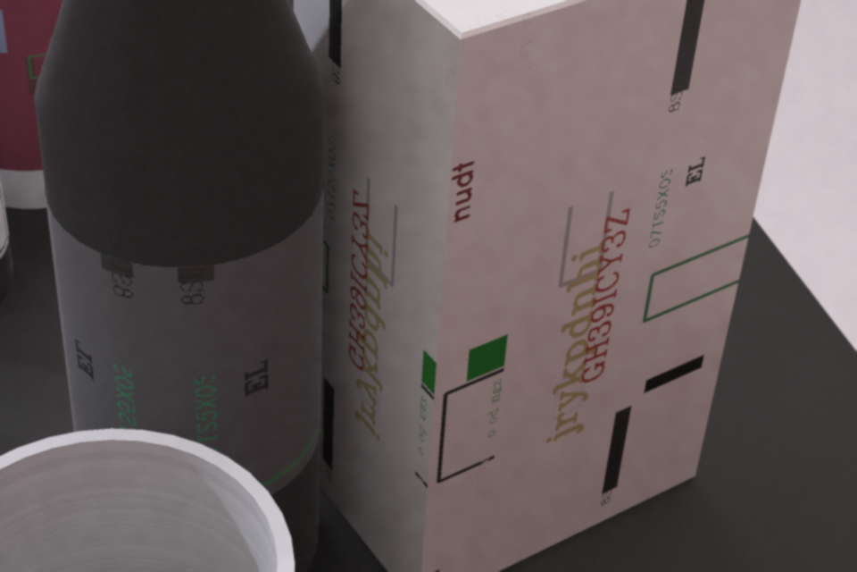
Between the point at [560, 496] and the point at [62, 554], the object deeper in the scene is the point at [560, 496].
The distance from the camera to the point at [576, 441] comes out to 0.420 m.
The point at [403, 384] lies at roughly 0.388 m from the camera.
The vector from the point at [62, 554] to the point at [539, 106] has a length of 0.133 m.
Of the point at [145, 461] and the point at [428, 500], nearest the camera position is the point at [145, 461].
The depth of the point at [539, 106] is 0.339 m.
